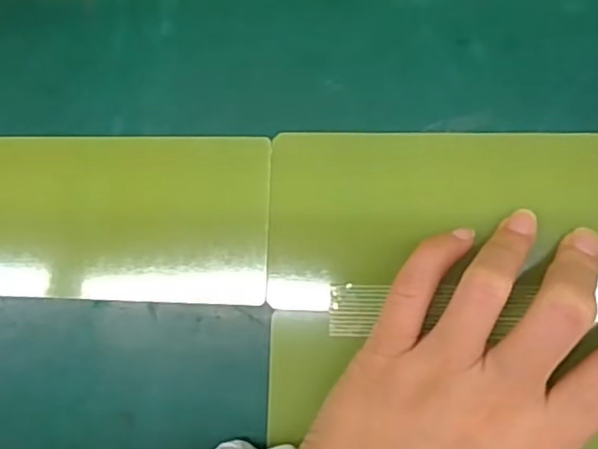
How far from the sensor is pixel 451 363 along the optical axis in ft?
0.697

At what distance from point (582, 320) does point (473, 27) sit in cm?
12.0

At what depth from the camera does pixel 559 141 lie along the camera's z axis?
0.246 m

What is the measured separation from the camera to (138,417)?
25.1 centimetres

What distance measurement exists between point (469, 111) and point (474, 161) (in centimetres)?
1.9

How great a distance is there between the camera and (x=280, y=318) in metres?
0.250

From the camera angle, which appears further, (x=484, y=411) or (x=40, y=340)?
(x=40, y=340)

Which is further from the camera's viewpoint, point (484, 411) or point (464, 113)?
point (464, 113)

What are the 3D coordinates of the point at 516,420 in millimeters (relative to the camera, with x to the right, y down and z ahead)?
(69, 62, 207)

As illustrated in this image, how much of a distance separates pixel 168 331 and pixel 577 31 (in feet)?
0.640

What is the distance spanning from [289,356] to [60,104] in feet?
0.469

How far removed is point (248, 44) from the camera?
0.263 metres

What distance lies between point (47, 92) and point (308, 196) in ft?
0.398

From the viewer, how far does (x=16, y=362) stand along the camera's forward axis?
0.260 m

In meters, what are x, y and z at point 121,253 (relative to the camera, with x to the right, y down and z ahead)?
(-0.072, 0.012, 0.259)

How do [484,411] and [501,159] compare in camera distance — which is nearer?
[484,411]

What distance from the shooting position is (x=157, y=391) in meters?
0.251

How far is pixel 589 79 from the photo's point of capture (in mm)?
249

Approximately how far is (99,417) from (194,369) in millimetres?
43

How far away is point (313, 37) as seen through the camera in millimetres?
259

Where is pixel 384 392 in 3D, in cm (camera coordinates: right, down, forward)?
(2.8, 5.7, 21.9)
